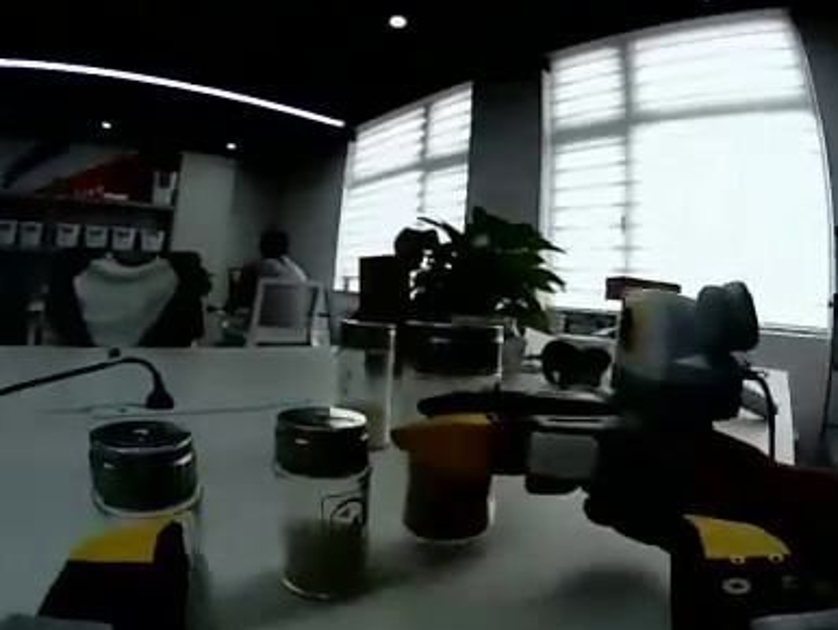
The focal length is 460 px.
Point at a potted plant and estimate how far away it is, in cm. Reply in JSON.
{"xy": [483, 272], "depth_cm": 93.5}
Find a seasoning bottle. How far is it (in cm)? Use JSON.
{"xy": [322, 442], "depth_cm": 18.5}
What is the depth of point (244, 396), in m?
0.595
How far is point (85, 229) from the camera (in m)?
3.632
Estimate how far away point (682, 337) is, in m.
0.199
